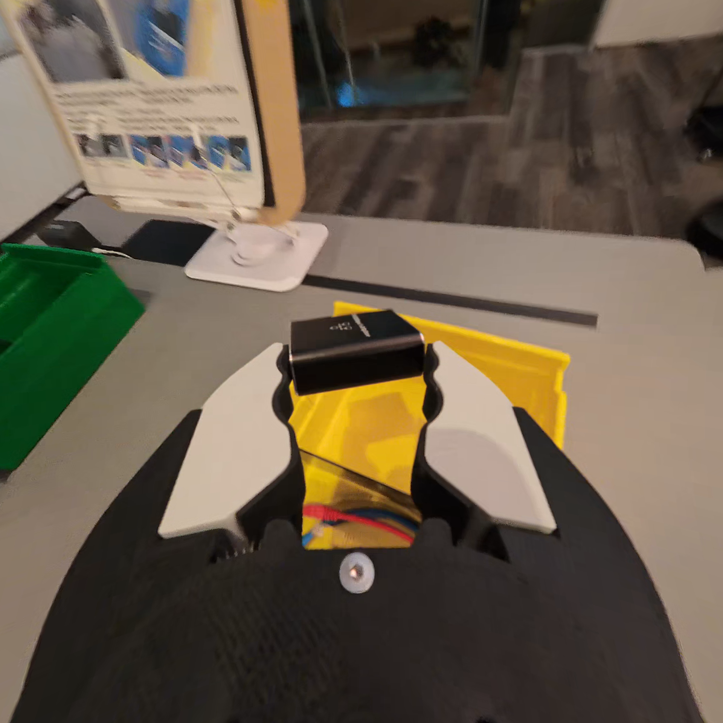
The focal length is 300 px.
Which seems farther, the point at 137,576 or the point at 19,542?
the point at 19,542

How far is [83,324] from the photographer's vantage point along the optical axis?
1.337ft

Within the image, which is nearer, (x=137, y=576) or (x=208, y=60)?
(x=137, y=576)

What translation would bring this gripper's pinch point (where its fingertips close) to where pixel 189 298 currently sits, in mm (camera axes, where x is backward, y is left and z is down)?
(-353, 280, -97)

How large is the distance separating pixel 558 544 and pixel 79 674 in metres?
0.079

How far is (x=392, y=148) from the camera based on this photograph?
84.67 inches

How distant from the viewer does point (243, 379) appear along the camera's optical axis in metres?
0.103

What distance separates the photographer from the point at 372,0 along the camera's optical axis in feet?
7.968

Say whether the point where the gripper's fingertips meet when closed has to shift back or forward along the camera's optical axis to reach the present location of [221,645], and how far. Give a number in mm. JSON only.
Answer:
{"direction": "back", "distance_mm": 102}

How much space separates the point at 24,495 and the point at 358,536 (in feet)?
1.314

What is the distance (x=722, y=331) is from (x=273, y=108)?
536mm

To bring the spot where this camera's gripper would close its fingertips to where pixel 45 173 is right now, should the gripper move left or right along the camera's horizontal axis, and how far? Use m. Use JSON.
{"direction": "left", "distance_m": 2.381}

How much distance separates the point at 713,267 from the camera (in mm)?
1215

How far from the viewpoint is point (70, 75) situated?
0.335 metres

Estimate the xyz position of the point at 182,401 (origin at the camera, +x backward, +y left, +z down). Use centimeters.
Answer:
(-39.4, 23.3, 5.2)

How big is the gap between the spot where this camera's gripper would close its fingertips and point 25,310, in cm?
65.1

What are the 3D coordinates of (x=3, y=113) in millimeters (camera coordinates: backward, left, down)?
(-2050, 2416, -1673)

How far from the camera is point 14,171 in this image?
2.130m

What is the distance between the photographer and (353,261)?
1.609ft

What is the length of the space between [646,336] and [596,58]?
139.89 inches

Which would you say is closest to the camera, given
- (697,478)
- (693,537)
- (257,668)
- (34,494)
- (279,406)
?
(257,668)

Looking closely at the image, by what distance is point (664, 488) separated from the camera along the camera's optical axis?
27.2 centimetres

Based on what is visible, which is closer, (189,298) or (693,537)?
(693,537)

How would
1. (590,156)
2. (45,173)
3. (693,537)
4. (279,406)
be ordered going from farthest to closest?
(45,173) → (590,156) → (693,537) → (279,406)

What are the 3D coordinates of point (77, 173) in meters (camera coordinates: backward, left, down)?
(-2.460, 2.305, -1.526)

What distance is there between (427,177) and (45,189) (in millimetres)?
2844

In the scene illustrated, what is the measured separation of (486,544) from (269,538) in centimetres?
4.4
